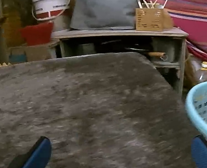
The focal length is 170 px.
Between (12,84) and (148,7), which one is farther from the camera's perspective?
(148,7)

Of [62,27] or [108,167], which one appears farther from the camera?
[62,27]

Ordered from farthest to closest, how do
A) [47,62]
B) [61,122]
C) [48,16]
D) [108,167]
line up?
[48,16]
[47,62]
[61,122]
[108,167]

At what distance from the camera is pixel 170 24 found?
0.990 metres

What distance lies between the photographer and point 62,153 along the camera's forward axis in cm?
22.1

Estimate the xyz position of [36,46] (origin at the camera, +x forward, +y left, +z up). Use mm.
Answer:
(955, 404, 225)

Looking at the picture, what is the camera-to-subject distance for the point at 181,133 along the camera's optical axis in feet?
0.756

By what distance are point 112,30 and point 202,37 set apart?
75.0cm

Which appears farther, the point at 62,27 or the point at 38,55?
the point at 62,27

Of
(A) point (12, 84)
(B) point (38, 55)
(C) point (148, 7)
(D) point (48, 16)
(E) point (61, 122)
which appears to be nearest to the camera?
(E) point (61, 122)

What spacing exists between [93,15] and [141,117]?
922 millimetres

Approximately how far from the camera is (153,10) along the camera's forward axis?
2.832 feet

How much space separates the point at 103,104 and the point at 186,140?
0.173 meters

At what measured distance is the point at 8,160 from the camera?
209 mm

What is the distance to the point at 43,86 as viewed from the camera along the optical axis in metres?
0.448

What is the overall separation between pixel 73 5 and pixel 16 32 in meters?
0.474

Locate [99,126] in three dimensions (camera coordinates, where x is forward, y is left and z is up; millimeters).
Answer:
(272, 7, -69)

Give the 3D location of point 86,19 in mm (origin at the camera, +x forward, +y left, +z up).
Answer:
(1116, 122, 439)

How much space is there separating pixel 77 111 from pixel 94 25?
87.5 centimetres

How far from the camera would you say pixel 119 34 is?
35.25 inches

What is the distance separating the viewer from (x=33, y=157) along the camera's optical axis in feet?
0.284

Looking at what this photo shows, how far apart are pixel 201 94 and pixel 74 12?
3.450 ft

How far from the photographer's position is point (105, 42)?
1114mm
